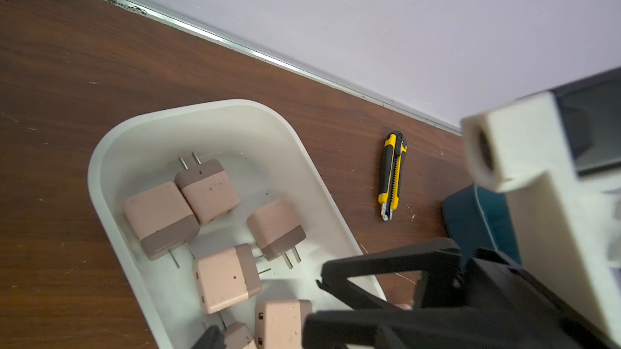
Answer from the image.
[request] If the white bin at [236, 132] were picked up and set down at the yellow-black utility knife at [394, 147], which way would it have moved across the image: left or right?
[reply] Right
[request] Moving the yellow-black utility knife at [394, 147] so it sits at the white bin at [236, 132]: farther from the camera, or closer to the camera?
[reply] Closer
